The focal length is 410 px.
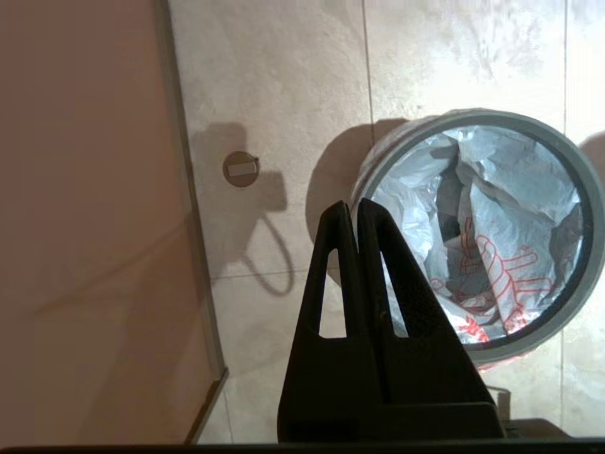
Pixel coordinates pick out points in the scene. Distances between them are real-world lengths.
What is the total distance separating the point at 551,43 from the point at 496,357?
1.613 ft

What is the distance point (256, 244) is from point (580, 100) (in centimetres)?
56.5

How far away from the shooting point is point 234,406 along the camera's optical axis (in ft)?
2.491

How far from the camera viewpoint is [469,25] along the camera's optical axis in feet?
2.008

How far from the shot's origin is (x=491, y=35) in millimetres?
611

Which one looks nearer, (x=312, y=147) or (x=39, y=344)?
(x=39, y=344)

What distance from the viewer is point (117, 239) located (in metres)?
0.455

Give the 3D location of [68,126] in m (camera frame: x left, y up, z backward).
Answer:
(0.218, 0.094, -0.389)

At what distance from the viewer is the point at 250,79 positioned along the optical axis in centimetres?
66.3

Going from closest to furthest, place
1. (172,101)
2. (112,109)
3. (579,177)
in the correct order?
(579,177), (112,109), (172,101)

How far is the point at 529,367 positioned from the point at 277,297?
1.507 feet

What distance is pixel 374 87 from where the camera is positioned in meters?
0.643

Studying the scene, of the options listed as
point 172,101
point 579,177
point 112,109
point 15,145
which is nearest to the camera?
point 15,145

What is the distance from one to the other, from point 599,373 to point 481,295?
42.5 centimetres

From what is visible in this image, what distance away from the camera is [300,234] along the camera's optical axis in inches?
27.42

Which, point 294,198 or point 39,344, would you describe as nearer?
point 39,344

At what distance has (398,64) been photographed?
63.2 cm

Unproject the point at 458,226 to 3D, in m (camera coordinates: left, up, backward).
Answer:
(-0.206, 0.000, -0.531)

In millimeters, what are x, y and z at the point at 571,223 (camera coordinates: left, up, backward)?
(-278, 3, -410)

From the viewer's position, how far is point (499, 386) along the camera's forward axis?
70.9cm

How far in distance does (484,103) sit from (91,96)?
21.37 inches

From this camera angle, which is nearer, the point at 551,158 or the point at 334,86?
the point at 551,158

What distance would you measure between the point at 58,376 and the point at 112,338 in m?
0.083
